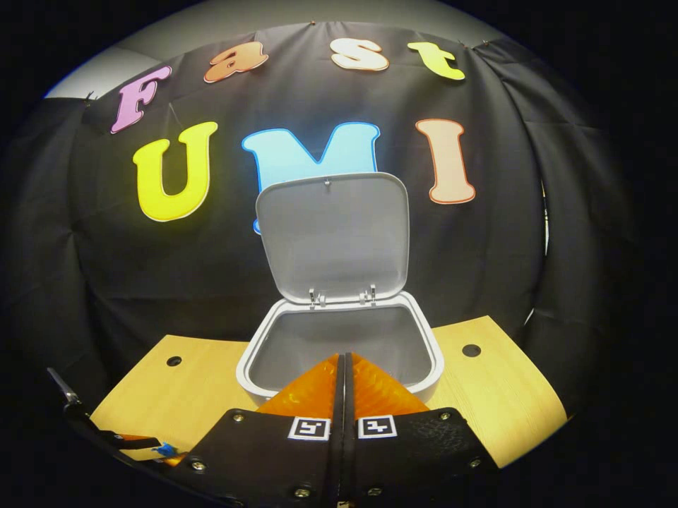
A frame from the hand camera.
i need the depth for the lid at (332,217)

267mm

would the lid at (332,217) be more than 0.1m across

Yes

